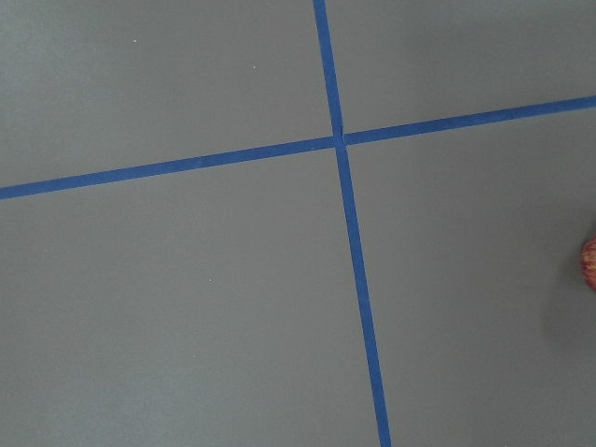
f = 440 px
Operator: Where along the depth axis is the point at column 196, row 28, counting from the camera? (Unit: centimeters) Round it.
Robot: ~37 centimeters
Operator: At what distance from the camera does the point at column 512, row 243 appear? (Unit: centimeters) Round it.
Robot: ~38 centimeters
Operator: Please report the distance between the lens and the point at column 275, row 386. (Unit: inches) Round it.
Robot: ~15 inches
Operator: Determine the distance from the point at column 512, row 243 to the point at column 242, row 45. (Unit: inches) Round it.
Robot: ~11 inches
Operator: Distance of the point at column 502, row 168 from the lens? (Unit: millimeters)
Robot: ~374 millimeters
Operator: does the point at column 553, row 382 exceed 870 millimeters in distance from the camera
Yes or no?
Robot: No
